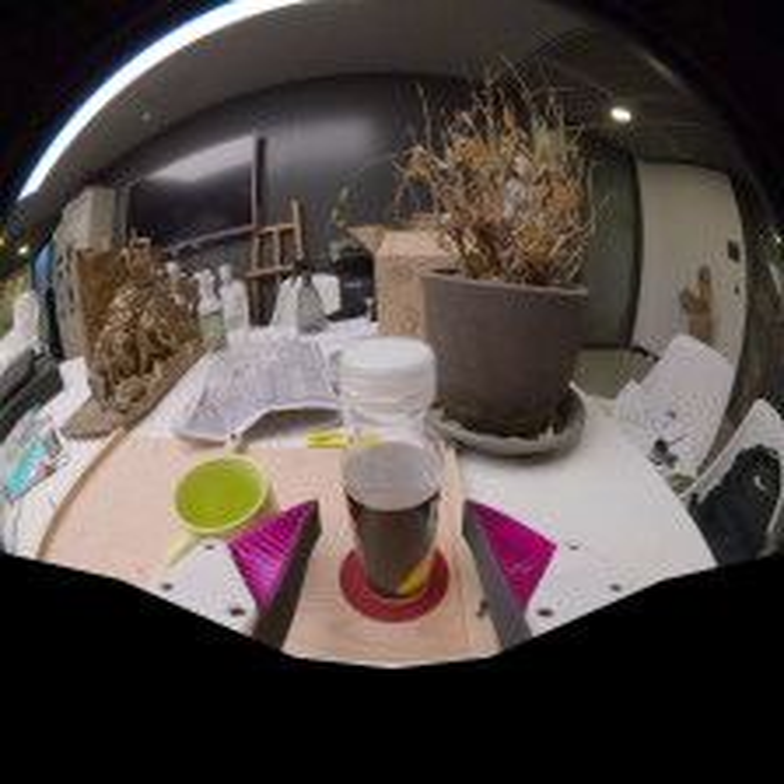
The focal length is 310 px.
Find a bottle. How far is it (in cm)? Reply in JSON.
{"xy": [393, 470], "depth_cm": 12.5}
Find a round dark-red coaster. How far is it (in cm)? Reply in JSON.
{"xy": [351, 582], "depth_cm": 21.2}
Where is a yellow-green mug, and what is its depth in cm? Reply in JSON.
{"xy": [225, 495], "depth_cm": 21.7}
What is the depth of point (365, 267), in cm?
202.6
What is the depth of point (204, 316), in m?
0.644
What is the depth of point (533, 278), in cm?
32.9
